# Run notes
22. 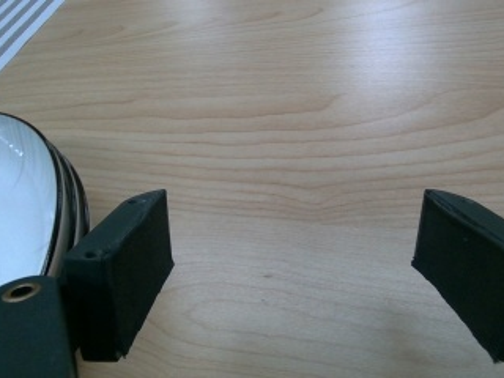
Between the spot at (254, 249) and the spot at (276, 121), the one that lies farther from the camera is the spot at (276, 121).
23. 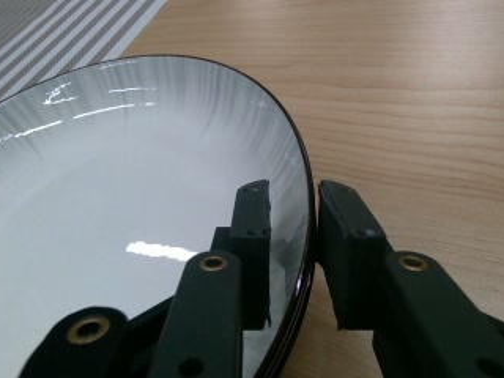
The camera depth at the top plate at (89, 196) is 16.5cm.
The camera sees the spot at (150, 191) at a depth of 15.9cm.
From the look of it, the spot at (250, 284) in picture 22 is 14.1cm from the camera.
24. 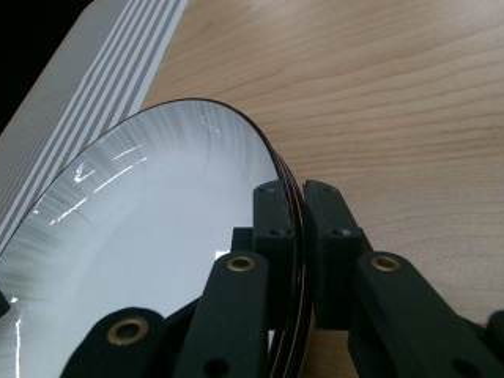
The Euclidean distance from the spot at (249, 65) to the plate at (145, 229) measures 13.7cm.
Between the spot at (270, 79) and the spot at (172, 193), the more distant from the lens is the spot at (270, 79).
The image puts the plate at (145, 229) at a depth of 17.8cm.
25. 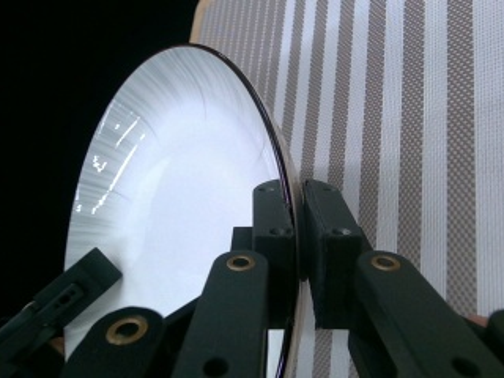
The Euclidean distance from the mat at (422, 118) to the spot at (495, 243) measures 6.7cm.
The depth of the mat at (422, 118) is 16.5cm.
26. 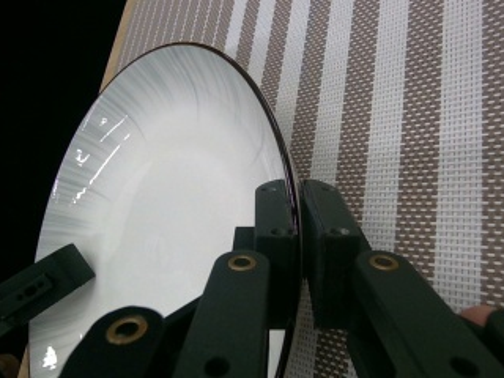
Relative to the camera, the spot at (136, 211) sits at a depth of 18.9cm.
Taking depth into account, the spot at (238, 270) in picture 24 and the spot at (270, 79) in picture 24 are 17.9cm apart.
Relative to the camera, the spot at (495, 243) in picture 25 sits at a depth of 13.0cm.
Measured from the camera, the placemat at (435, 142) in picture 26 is 10.1cm away.
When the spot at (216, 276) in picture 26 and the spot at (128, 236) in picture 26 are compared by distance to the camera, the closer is the spot at (216, 276) in picture 26.
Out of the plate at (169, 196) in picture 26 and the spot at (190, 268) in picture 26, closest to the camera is the spot at (190, 268) in picture 26.
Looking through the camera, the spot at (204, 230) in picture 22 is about 16.1cm away.
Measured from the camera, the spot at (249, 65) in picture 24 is 24.3cm away.
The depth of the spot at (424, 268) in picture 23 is 6.5cm.
